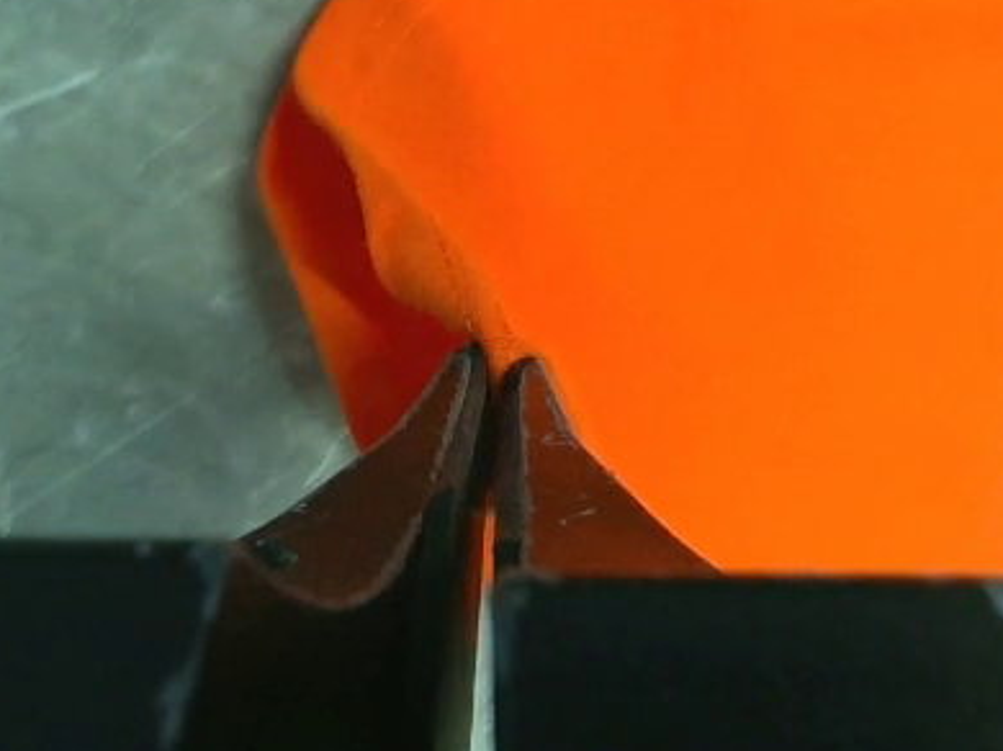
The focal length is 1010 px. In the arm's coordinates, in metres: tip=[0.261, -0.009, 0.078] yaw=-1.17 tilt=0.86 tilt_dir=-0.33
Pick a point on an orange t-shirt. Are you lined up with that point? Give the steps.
Orange t-shirt: at (901, 178)
Where the gripper would land if it went straight down: (329, 279)
Gap right in the image ≈ 0.190 m
Gap up in the image ≈ -0.003 m
Image right, in the arm's axes = (cos(yaw), sin(yaw)) = (cos(-1.17), sin(-1.17)) = (0.390, -0.921)
Image up, in the arm's axes = (-sin(yaw), cos(yaw)) = (0.921, 0.390)
Move = gap right · image right + gap up · image up = 0.190 · (0.390, -0.921) + (-0.003) · (0.921, 0.390) = (0.071, -0.176) m
Target = tip + move = (0.261, -0.009) + (0.071, -0.176) = (0.332, -0.185) m
Distance to move = √(0.071² + (-0.176)²) = 0.190 m
Lined up (within 0.02 m)? 0.190 ≥ 0.02, so no
